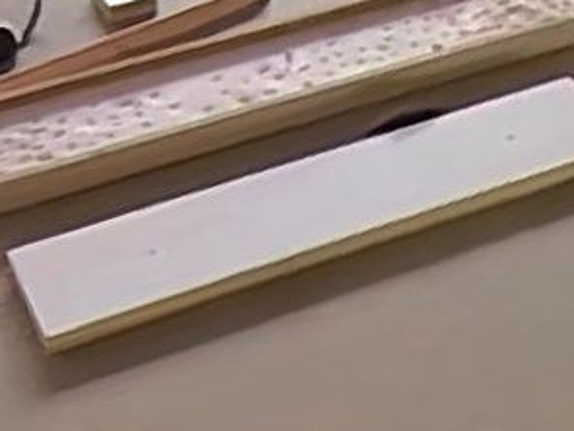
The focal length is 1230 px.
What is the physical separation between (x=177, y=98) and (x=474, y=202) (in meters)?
0.255

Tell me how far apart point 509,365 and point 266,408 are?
16.6cm

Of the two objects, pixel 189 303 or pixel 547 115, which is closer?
pixel 189 303

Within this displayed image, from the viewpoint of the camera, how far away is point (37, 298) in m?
0.871

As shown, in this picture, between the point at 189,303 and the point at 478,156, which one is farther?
the point at 478,156

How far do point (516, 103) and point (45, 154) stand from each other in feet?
1.269

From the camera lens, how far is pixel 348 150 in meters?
0.992

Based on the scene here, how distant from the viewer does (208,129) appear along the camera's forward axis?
99.6cm

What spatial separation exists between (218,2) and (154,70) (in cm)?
12.8

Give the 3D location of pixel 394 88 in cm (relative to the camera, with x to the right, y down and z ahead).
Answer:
(9.0, -10.7, 104.1)

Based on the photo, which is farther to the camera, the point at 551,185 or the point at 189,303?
the point at 551,185

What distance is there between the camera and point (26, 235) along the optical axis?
35.98 inches

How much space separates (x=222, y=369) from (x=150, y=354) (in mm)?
54

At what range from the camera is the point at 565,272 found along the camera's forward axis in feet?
3.034

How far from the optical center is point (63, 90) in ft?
3.380

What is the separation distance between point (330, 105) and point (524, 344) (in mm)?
270

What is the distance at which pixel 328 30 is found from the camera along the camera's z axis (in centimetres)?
110.2

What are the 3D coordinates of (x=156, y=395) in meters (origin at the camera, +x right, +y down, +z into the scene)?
(-0.086, 0.117, 0.818)

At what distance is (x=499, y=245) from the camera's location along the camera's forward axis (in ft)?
3.099

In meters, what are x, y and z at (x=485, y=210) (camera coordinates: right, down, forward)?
(0.151, -0.005, 0.961)

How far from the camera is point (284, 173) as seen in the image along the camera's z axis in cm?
97.2
